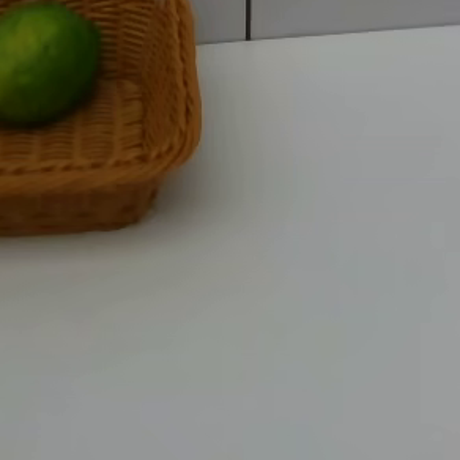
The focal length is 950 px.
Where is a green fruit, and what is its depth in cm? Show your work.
Position in the image: (38, 52)
Endpoints: (36, 2), (36, 123)
Apparent span = 123 - 2 = 121 px
True span ≈ 7.4 cm
Distance = focal length · true span / apparent span = 950 · 7.4 / 121 = 58.1 cm
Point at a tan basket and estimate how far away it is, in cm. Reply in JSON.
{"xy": [84, 172], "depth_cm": 48.7}
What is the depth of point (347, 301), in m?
0.50
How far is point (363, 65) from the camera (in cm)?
66.6
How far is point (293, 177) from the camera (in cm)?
57.9
